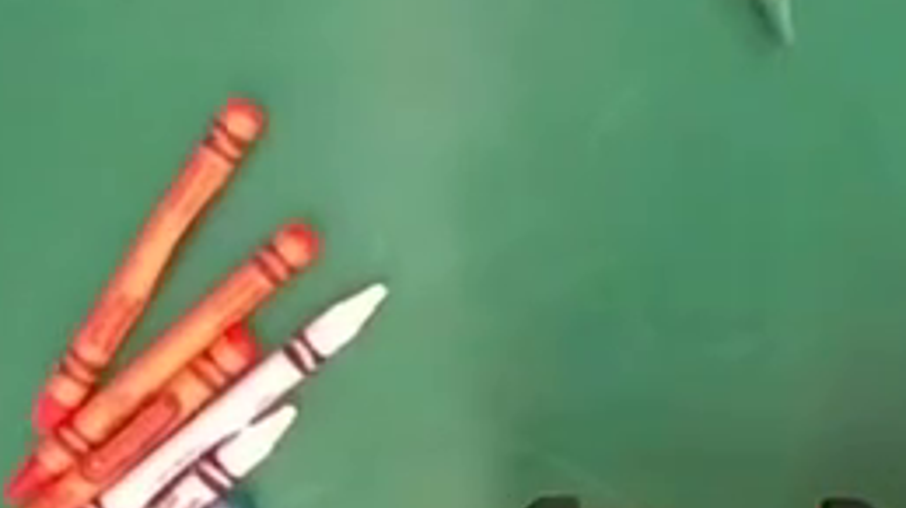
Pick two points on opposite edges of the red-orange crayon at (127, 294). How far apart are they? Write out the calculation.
Physical size ≈ 8.9 cm
Opposite edges: (41, 429), (251, 102)
Size in the image = √((251 - 41)² + (429 - 102)²) = 389 px
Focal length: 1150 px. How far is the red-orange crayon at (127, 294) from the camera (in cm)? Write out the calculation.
Distance from the camera = focal length · physical size / size in the image = 1150 · 8.9 / 389 = 26.3 cm
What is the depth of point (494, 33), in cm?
25.7
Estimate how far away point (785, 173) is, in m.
0.265
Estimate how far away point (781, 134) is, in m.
0.263
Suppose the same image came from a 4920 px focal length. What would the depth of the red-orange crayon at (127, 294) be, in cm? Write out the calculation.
Distance from the camera = focal length · physical size / size in the image = 4920 · 8.9 / 389 = 112.6 cm
